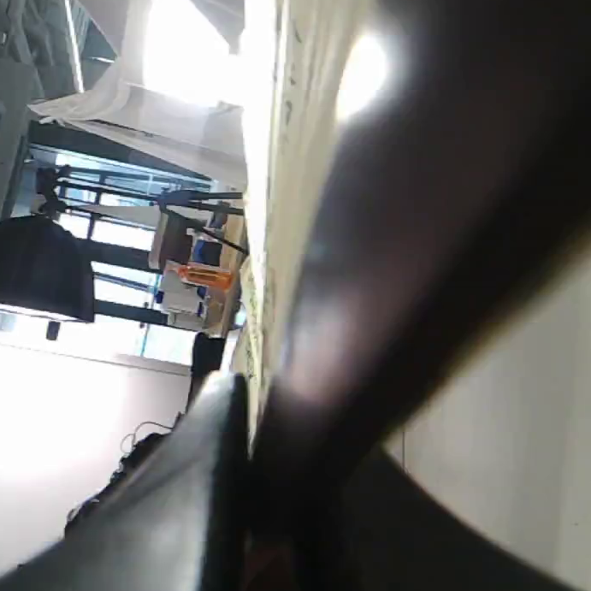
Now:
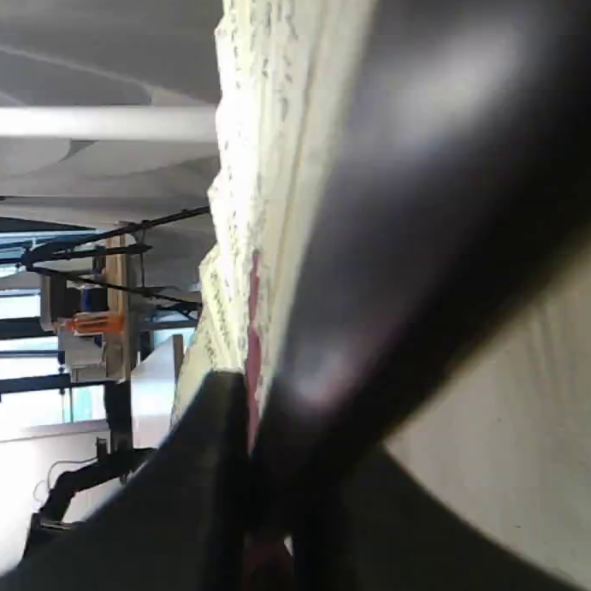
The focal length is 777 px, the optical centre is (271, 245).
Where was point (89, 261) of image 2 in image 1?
[210, 214]
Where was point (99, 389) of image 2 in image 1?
[190, 337]
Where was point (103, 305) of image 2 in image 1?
[214, 260]
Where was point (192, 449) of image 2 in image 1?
on the gripper
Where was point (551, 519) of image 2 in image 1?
out of view
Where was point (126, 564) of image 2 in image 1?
on the gripper
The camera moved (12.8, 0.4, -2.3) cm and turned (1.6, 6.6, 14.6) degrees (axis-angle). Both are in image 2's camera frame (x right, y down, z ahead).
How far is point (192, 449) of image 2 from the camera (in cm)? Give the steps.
In image 1: it moves with the camera, so can't triangulate
Depth by eye: about 9.1 cm
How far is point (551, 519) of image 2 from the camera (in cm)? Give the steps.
In image 1: out of view, so can't triangulate
Depth by eye: about 37.7 cm
